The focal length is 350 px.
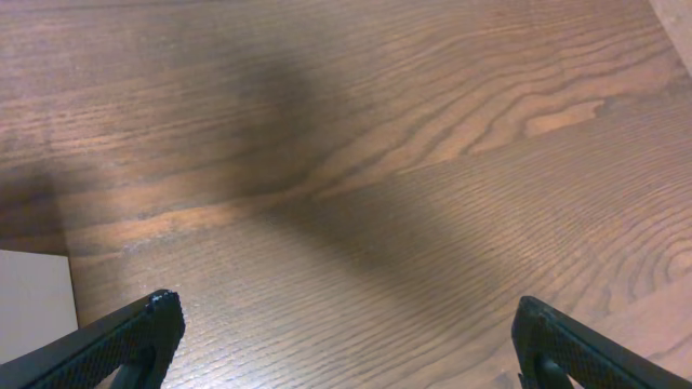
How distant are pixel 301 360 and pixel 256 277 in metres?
0.067

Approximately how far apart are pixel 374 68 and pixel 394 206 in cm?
13.0

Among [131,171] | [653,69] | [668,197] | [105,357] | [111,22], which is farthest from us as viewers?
[653,69]

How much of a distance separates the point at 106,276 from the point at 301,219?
0.447 ft

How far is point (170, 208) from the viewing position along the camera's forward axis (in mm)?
252

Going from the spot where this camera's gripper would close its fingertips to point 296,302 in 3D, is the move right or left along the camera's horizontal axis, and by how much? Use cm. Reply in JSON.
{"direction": "left", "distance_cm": 3.4}

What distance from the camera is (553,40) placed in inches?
15.29

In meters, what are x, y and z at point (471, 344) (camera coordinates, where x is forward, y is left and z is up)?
(0.279, -0.103, -0.121)

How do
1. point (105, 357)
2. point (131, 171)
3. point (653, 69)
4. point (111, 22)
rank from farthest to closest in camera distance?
point (653, 69) > point (111, 22) > point (131, 171) > point (105, 357)

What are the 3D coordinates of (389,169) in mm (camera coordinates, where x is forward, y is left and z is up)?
(301, -40, 21)

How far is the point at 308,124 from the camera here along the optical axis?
11.55 inches

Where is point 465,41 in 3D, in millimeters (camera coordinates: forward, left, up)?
(358, -126, 155)

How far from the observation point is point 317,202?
279 mm

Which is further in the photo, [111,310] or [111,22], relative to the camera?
[111,22]

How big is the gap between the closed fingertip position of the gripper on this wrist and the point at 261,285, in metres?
0.172

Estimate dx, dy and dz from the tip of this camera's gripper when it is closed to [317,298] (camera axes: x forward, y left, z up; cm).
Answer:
(16.6, 1.9, -4.4)

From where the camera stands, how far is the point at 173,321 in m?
0.096

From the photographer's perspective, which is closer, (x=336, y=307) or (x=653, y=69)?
(x=336, y=307)

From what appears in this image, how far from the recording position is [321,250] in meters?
0.270

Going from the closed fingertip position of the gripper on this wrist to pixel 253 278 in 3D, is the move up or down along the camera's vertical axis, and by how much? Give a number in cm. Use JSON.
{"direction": "down", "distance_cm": 2.7}

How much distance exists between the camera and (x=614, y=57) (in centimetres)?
40.4

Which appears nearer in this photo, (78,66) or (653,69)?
(78,66)

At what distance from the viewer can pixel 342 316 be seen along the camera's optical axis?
10.30 inches

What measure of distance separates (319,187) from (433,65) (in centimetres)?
17.0

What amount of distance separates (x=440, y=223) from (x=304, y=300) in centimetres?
13.1

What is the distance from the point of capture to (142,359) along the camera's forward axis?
81mm

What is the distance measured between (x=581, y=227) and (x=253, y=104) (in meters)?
0.322
